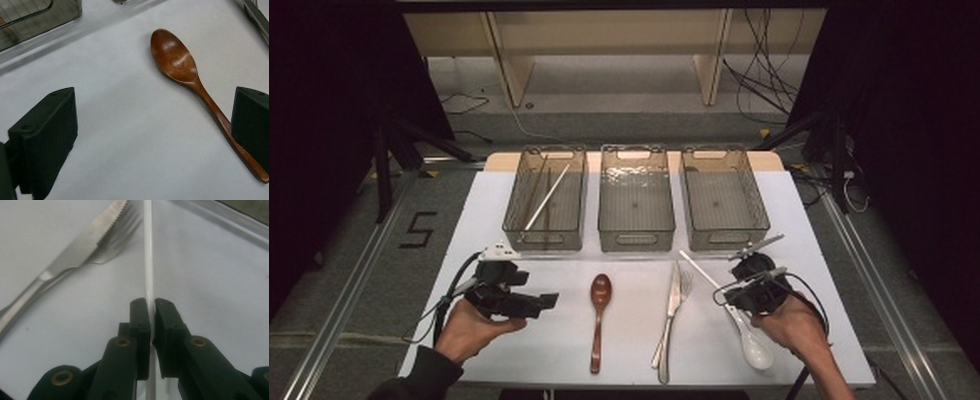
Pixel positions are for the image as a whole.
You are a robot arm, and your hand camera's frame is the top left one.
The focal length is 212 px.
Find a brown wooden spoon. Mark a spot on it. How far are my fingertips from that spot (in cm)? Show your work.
Where the fingertips would meet: pixel (155, 97), depth ≈ 11.4 cm
Brown wooden spoon: pixel (194, 81), depth ≈ 21.7 cm
Ahead = object depth − fingertip depth = 21.7 − 11.4 = 10.3 cm
Right of the fingertips ≈ 4.9 cm
Down from the fingertips ≈ -1.0 cm
Distance = √(ahead² + right² + down²) = √(10.3² + 4.9² + (-1.0)²) = 11.4 cm
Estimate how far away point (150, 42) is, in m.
0.242
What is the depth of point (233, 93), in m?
0.235
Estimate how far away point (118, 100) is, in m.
0.206
